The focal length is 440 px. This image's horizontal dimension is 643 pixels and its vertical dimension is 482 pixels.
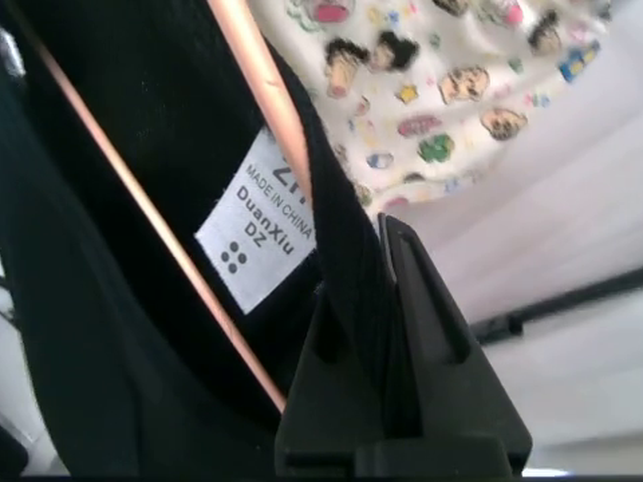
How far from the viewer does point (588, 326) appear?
87.1cm

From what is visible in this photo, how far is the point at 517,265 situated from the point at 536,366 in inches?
11.24

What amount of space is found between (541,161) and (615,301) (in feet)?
1.036

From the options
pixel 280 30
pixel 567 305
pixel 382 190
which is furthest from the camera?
pixel 567 305

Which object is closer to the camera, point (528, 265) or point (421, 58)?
point (421, 58)

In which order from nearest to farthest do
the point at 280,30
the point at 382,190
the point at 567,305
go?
the point at 280,30 < the point at 382,190 < the point at 567,305

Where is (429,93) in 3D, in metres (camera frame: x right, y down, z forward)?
(0.117, -0.160, 0.468)

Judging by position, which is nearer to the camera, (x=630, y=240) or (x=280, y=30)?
(x=280, y=30)

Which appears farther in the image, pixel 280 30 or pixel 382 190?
pixel 382 190

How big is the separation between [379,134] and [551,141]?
0.380 metres

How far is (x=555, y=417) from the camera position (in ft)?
3.382

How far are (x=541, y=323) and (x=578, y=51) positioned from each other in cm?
66.7

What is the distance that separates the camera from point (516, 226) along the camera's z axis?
85.1 cm

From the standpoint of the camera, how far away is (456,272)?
997 mm

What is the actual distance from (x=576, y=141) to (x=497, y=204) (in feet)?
0.600

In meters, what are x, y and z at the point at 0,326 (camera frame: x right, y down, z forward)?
(-0.513, 0.136, 0.708)

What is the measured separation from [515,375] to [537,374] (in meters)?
0.052

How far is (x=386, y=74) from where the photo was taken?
434 millimetres

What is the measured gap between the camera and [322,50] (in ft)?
1.330

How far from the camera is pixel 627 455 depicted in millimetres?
1035

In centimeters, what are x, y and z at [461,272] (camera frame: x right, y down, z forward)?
(32.3, 7.3, 99.5)

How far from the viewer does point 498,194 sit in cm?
83.0

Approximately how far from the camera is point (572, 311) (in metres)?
0.857
